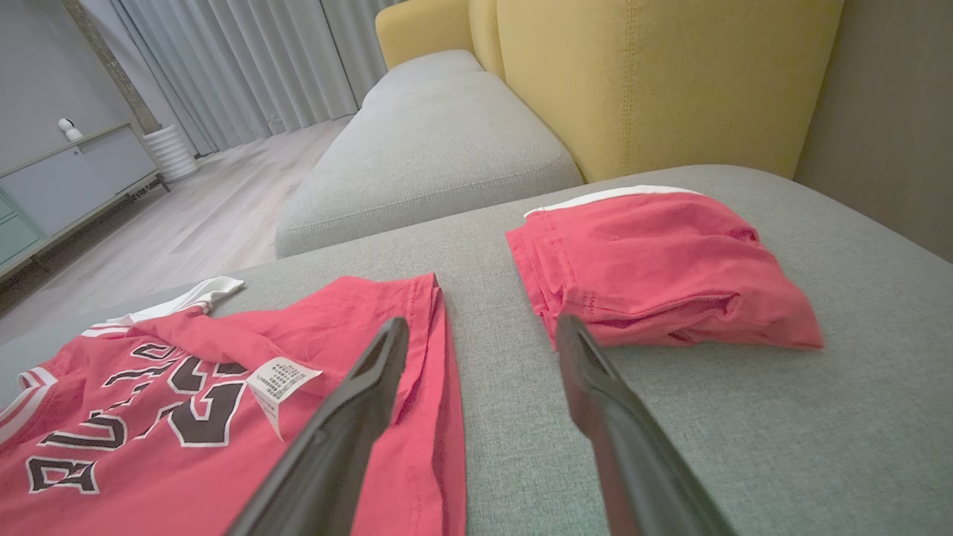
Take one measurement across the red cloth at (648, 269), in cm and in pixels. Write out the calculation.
Actual size ≈ 15.3 cm
Edges: (519, 269), (781, 270)
Apparent size = sqrt((781 - 519)^2 + (270 - 269)^2) = 262 px
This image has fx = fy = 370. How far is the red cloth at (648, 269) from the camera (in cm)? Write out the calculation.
Depth = focal length * actual size / apparent size = 370 * 15.3 / 262 = 21.6 cm
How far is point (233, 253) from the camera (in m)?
1.444
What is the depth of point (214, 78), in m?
3.145
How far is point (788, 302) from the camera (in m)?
0.179
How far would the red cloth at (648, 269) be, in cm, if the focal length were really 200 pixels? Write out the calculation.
Depth = focal length * actual size / apparent size = 200 * 15.3 / 262 = 11.7 cm
